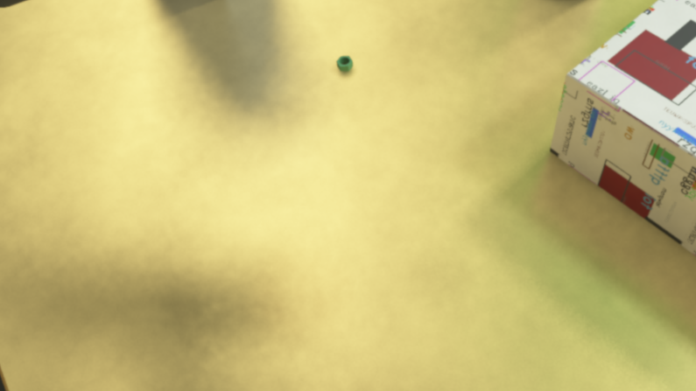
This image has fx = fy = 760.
From where this photo was taken, how far away is the nut at 344,60? Use a full sentence.
The nut at 344,60 is at a depth of 50.9 centimeters.
From where this photo was taken, how far away is the surface at 678,99? Use a full sentence.
The surface at 678,99 is at a depth of 38.3 centimeters.
From where this photo was taken, how far away is the surface at 616,115? Use a full sentence.
The surface at 616,115 is at a depth of 38.8 centimeters.
From where this photo was taken, how far away is the surface at 433,105? Use a full sentence.
The surface at 433,105 is at a depth of 48.3 centimeters.
